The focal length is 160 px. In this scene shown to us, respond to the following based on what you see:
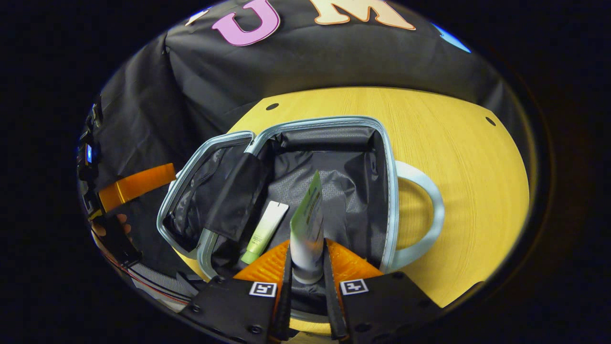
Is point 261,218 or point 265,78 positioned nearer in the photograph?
point 261,218

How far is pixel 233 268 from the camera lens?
179 mm

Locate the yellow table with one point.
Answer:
(453, 143)

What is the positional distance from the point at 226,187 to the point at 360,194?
0.206m

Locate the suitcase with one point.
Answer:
[329, 122]

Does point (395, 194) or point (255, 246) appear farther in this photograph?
point (255, 246)

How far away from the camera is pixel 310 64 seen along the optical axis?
1.359 feet

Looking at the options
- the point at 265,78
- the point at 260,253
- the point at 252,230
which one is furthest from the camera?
the point at 265,78

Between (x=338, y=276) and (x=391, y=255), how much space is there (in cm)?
6.8

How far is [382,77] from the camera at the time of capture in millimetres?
392

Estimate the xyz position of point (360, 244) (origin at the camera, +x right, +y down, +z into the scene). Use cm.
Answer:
(7.1, 10.1, 17.3)

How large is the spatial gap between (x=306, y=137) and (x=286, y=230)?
190mm

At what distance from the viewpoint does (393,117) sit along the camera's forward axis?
12.90 inches

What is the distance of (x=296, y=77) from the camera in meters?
0.482

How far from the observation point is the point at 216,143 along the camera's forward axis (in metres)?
0.355

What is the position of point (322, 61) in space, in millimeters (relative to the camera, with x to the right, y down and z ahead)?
(58, -463, 396)

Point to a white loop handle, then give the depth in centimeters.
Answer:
[424,210], 18.2 centimeters

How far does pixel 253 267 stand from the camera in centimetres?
8.6

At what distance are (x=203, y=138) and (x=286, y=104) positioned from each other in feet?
1.754

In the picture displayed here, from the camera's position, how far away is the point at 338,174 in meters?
0.247
